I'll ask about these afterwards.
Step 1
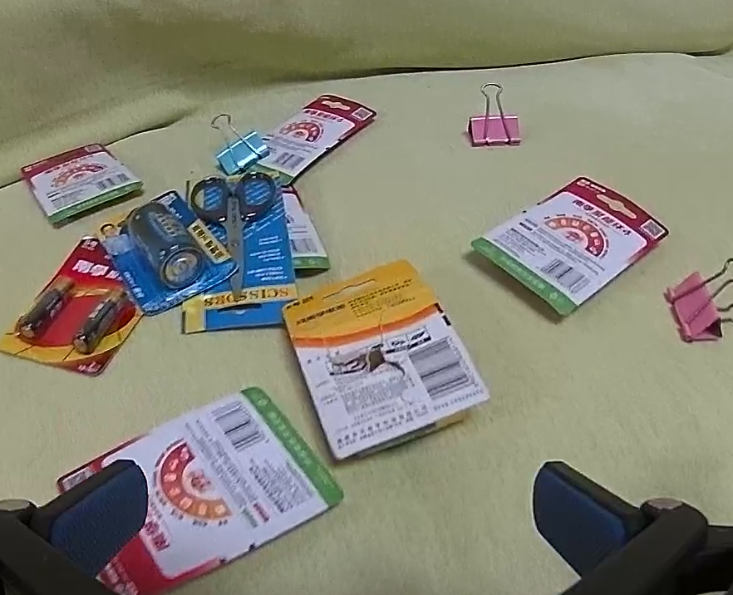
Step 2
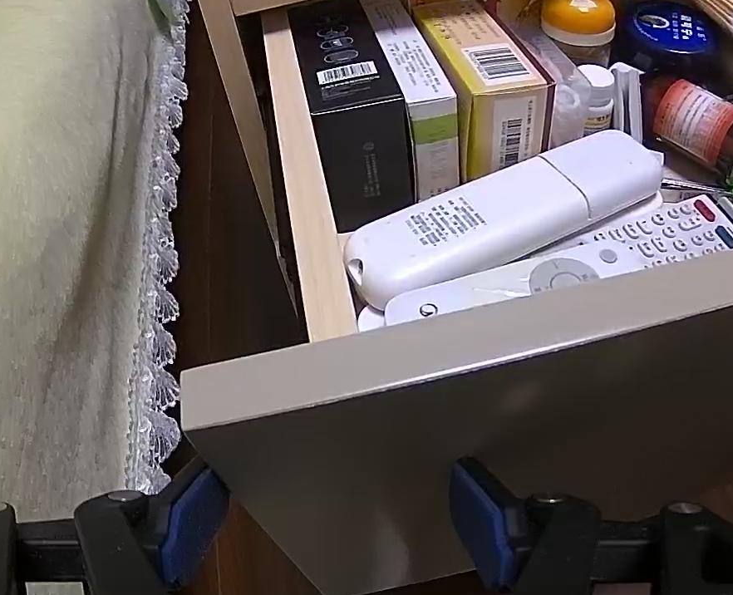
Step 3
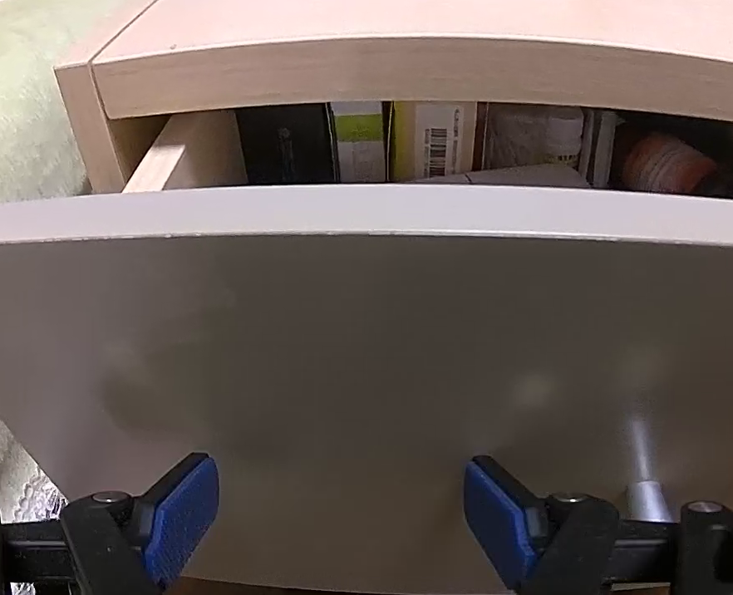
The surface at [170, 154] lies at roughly 224 millimetres from the camera.
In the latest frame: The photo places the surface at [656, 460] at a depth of 149 millimetres.
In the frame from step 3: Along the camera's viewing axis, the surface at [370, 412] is 143 millimetres out.
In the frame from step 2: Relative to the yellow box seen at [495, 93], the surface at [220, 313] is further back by 470 millimetres.
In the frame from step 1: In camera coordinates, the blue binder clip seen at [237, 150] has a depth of 531 millimetres.
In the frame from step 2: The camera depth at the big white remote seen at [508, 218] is 267 millimetres.
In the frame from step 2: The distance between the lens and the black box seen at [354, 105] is 264 millimetres.
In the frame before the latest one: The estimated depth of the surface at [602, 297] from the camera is 118 millimetres.
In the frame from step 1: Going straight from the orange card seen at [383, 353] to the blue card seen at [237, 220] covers 173 millimetres.
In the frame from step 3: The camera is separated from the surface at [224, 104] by 213 millimetres.
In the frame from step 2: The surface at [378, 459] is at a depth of 130 millimetres.
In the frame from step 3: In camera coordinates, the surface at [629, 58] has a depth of 188 millimetres.
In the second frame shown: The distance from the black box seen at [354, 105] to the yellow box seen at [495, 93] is 64 millimetres.
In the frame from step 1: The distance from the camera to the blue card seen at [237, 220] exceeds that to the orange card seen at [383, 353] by 113 millimetres.
